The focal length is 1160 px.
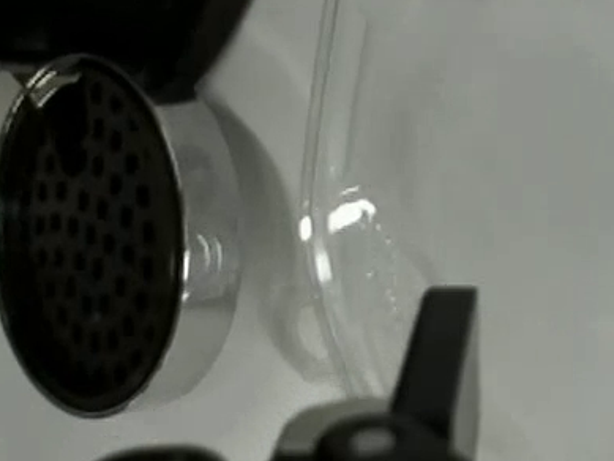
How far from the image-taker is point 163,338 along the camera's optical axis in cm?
28.7

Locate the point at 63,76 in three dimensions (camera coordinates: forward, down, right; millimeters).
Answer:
(311, -39, -58)

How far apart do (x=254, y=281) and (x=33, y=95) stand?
0.07 m

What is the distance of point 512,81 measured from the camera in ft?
0.79

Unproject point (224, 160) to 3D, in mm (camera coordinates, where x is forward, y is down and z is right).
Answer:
(288, -17, -18)

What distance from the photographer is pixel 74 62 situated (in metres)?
0.31

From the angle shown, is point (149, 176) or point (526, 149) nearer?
point (526, 149)

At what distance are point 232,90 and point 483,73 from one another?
8.7cm

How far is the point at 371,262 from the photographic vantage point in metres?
0.28

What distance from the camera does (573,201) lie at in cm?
23.1

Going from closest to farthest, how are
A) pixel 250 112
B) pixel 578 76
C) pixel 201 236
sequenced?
pixel 578 76
pixel 201 236
pixel 250 112

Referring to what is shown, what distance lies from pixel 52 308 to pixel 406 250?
0.349ft

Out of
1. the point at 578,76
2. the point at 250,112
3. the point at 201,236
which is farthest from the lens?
the point at 250,112

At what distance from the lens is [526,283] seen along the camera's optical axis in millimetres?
242

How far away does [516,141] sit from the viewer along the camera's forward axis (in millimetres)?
242

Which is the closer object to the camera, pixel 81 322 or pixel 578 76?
pixel 578 76

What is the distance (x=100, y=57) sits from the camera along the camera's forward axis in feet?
0.98

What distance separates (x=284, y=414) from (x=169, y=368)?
0.03 m

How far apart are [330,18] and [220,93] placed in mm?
47

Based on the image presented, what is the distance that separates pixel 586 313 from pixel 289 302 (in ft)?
0.31

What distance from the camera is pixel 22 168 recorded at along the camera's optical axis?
1.085 ft

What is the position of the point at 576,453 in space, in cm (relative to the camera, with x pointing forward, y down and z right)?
(23.5, 4.6, 5.5)
